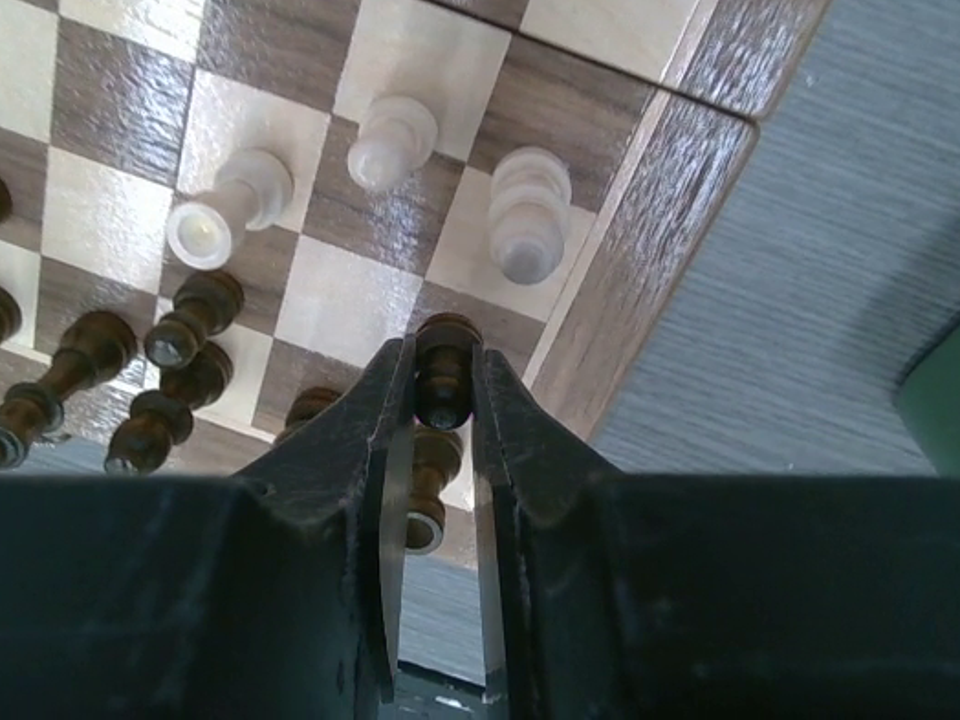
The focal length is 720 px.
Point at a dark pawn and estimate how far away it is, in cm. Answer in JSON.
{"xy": [162, 422], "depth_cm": 15.7}
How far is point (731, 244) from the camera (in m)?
0.182
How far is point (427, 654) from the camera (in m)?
0.261
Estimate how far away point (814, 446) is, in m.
0.205
